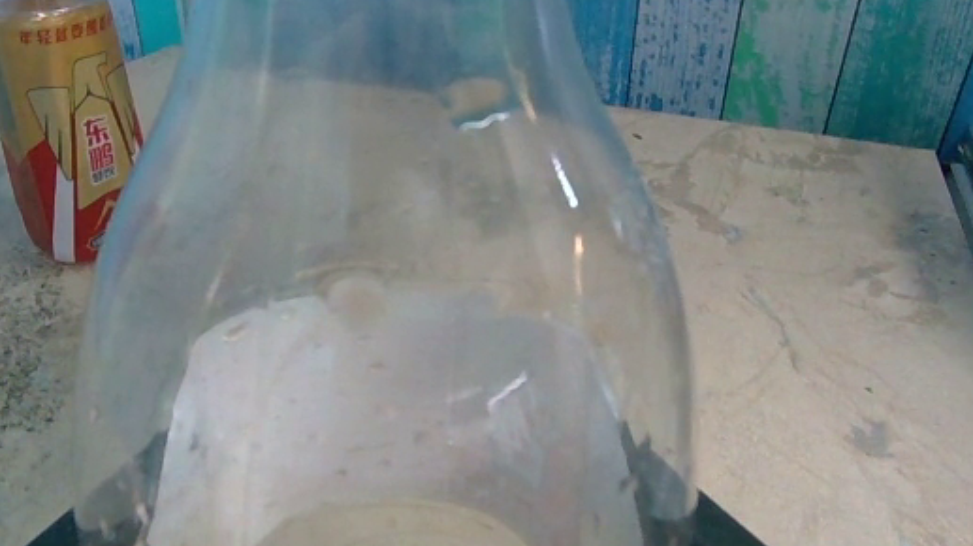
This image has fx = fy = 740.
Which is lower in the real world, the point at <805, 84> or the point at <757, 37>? the point at <805, 84>
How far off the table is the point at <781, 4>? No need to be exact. 3 inches
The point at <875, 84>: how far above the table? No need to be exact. 1 inch
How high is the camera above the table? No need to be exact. 9 inches
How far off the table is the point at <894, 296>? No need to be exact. 0 inches
